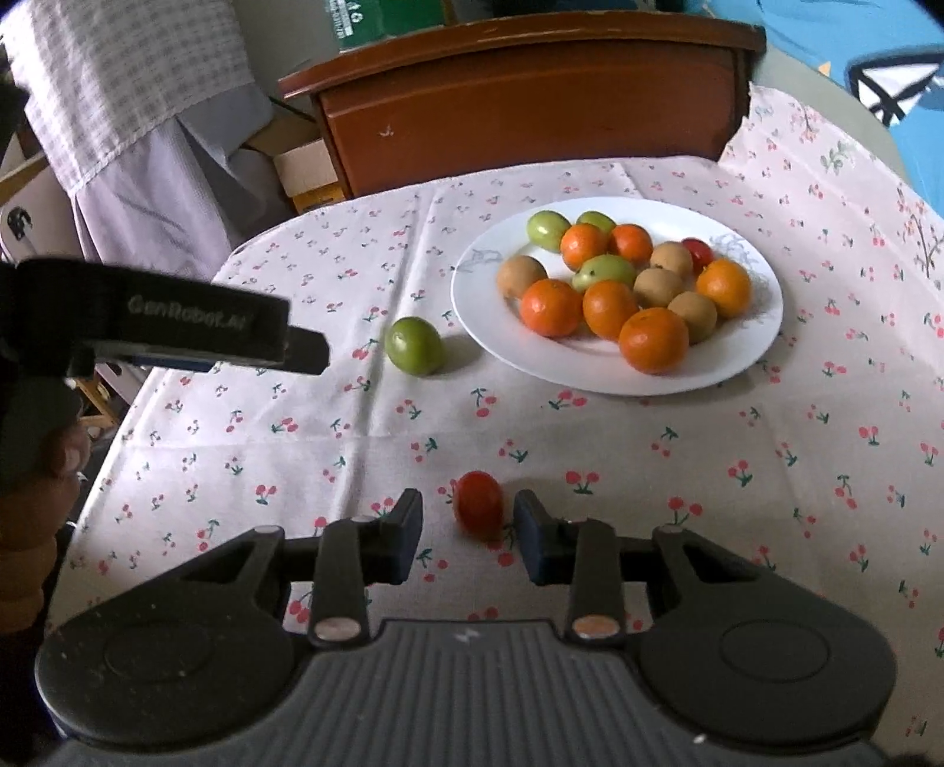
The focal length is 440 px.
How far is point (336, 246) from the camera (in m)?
0.377
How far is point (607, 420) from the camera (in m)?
0.189
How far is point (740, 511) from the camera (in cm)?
14.4
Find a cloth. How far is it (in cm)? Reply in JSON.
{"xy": [808, 464], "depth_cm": 14.8}
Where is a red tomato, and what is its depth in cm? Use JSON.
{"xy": [477, 496], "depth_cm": 16.2}
